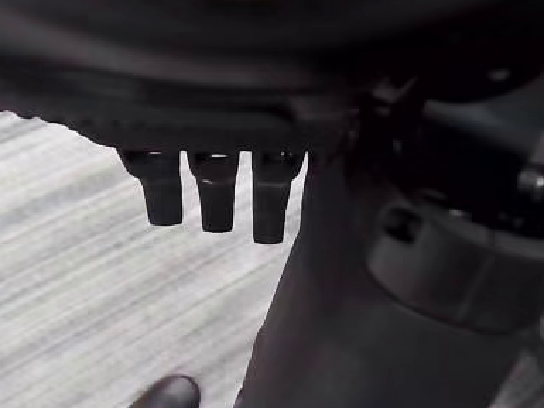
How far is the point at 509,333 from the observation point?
0.068 meters

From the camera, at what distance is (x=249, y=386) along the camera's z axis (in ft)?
0.387

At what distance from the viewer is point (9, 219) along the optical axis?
0.635m

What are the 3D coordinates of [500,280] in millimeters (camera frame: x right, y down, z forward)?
(33, 11, 61)

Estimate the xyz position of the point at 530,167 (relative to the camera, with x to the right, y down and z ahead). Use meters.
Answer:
(0.037, -0.005, 0.063)

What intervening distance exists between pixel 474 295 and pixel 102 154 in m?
0.705

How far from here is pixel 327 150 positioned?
0.254 ft

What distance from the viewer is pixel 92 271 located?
2.050 feet

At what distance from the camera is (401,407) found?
0.080m

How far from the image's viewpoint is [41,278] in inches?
24.03

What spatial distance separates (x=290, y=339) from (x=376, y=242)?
37 mm

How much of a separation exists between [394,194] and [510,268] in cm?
1.9

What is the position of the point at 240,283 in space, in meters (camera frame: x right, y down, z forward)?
(-0.048, 0.123, 0.646)

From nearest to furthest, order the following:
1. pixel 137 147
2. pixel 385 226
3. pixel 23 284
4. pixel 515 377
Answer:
pixel 385 226 < pixel 137 147 < pixel 23 284 < pixel 515 377

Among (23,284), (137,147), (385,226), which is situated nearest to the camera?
(385,226)

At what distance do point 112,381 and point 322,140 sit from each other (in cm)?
60.7

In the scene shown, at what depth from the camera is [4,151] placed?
26.34 inches

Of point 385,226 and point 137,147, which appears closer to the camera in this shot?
point 385,226

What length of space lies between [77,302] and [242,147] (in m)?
0.615

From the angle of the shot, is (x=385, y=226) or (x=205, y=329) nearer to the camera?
(x=385, y=226)

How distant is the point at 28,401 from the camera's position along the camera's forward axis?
1.798ft

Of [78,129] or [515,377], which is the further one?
[515,377]

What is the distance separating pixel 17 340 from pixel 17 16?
653 mm
